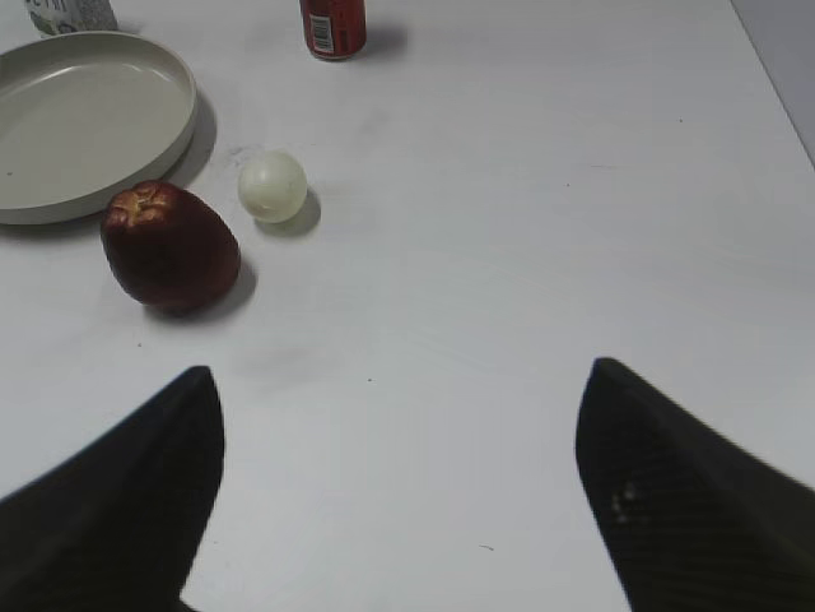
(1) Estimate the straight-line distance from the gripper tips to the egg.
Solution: 0.308 m
